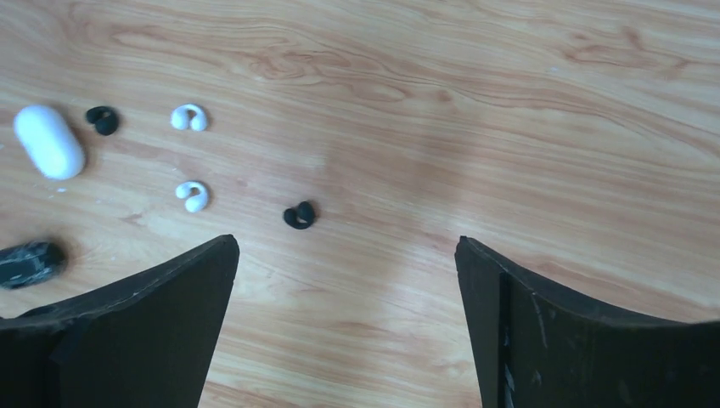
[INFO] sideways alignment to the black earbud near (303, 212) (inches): left: 1.5
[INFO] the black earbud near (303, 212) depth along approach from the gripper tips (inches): 4.1
